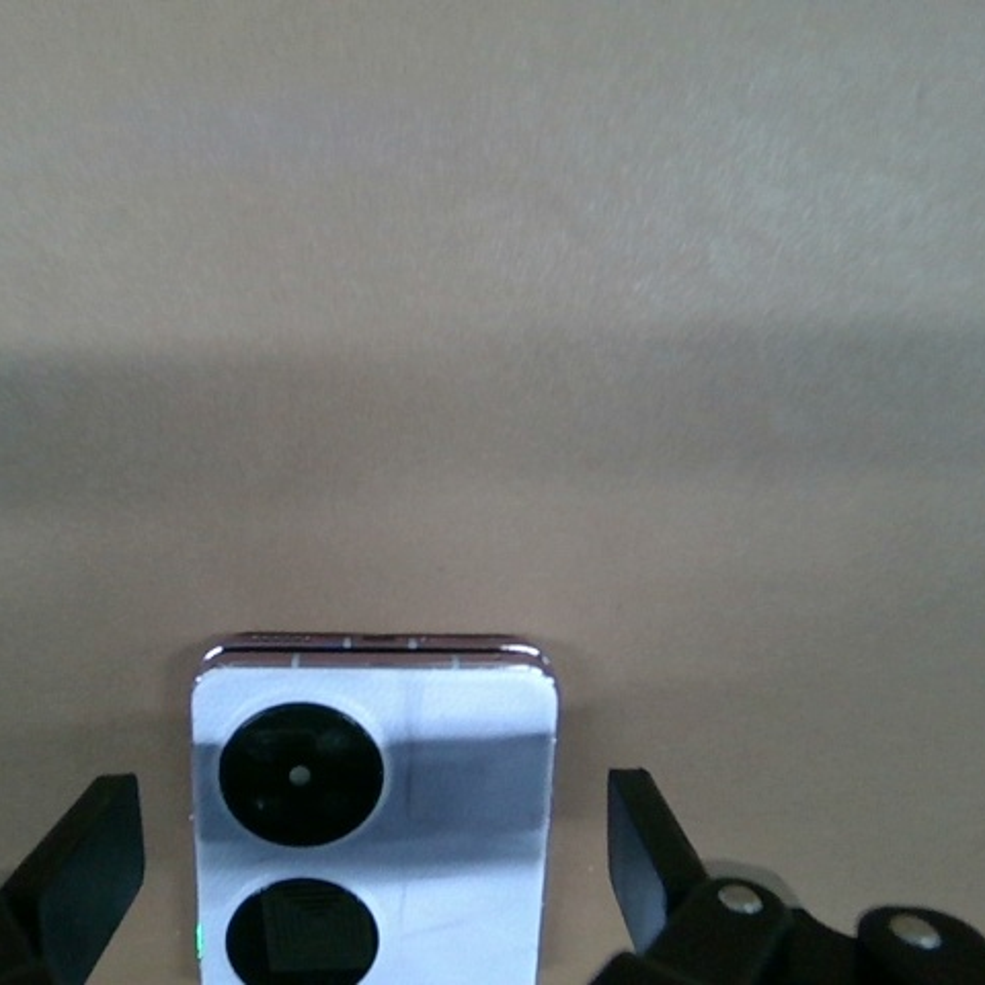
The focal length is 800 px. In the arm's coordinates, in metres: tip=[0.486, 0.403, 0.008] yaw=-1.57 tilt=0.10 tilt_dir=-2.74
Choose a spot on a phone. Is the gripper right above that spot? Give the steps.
Phone: at (374, 770)
Going straight down, the gripper lands at: (375, 784)
Offset right in the image ≈ 0.000 m
Offset up in the image ≈ 0.009 m
Image right, in the arm's axes = (cos(yaw), sin(yaw)) = (cos(-1.57), sin(-1.57)) = (0.001, -1.000)
Image up, in the arm's axes = (-sin(yaw), cos(yaw)) = (1.000, 0.001)
Move = offset right * image right + offset up * image up = 0.000 * (0.001, -1.000) + 0.009 * (1.000, 0.001) = (0.009, 0.000) m
Target = tip + move = (0.486, 0.403) + (0.009, 0.000) = (0.495, 0.403) m
Distance to move = sqrt(0.009^2 + 0.000^2) = 0.009 m
Lined up (within 0.02 m)? 0.009 < 0.02, so yes
